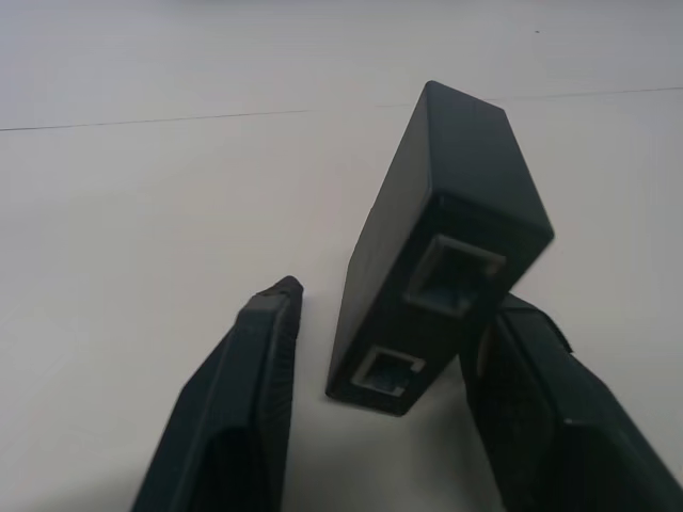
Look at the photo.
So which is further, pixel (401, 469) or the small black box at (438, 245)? pixel (401, 469)
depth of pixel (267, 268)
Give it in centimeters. 11.2
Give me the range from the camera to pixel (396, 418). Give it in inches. 3.5
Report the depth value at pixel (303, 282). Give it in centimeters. 11.0
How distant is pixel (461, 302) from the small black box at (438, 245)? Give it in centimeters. 1.1
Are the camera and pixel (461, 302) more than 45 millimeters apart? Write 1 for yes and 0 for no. 1
